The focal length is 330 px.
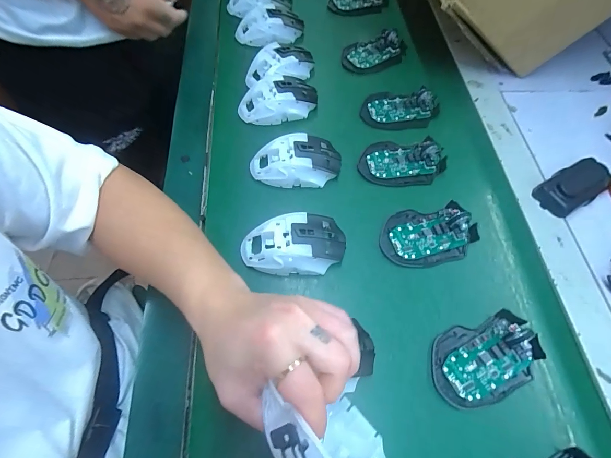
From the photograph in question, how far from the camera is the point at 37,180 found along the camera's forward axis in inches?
10.86

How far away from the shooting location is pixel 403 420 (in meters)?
0.316

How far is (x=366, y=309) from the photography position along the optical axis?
0.367 metres

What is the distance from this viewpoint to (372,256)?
1.288 ft

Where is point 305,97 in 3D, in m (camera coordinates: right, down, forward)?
(0.000, -0.192, 0.485)

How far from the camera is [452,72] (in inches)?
22.33

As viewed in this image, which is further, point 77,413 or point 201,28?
point 201,28

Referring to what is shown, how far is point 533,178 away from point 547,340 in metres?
0.217

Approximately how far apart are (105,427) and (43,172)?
253mm

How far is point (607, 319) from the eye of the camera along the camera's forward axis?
0.364 m

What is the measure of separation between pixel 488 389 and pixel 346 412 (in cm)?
16.2

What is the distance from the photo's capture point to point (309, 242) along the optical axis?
36.4 centimetres

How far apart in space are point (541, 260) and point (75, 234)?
508 millimetres

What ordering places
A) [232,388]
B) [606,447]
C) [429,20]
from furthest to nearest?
[429,20], [606,447], [232,388]

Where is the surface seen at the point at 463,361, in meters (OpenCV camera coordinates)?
(0.159, 0.133, 0.334)

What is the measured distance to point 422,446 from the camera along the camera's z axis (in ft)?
0.998

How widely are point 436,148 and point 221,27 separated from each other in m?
0.462

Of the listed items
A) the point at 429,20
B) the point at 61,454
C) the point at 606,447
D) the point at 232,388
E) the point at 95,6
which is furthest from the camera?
the point at 429,20

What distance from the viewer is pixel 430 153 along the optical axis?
0.445 metres

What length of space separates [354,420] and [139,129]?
59.7 centimetres

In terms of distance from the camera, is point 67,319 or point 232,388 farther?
point 67,319

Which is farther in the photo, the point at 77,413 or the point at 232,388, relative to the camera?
the point at 77,413

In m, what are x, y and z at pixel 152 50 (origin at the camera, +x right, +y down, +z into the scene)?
(-0.251, -0.293, 0.545)
